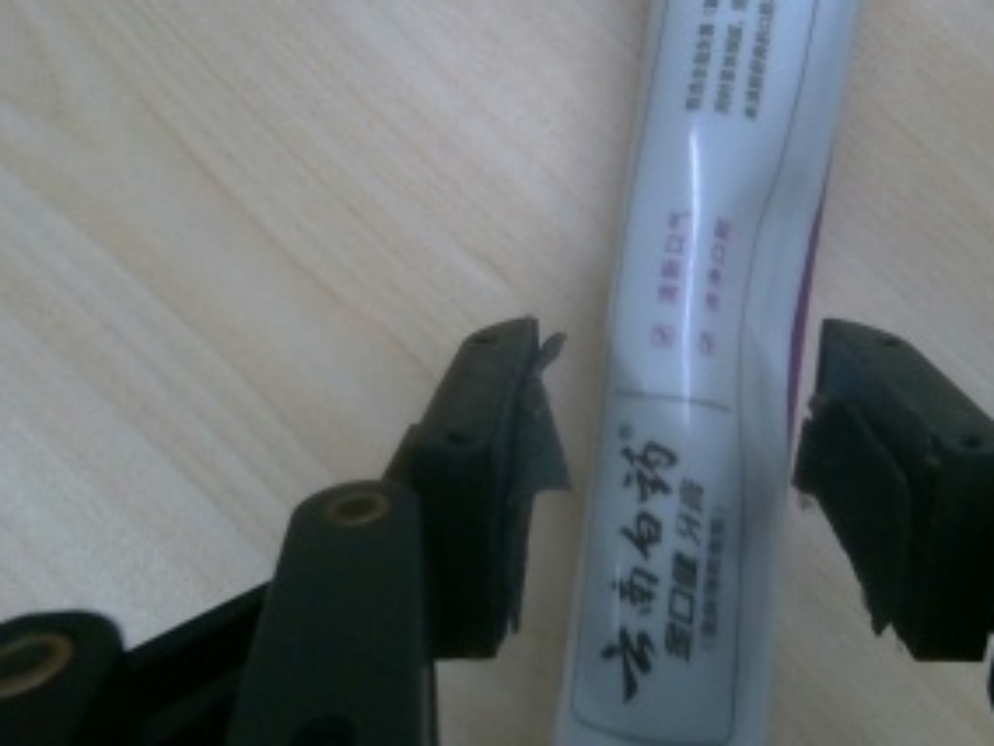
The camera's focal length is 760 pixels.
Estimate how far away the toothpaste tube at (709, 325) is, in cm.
10.9
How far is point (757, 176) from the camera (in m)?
0.110
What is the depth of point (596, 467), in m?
0.102
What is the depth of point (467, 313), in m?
0.131
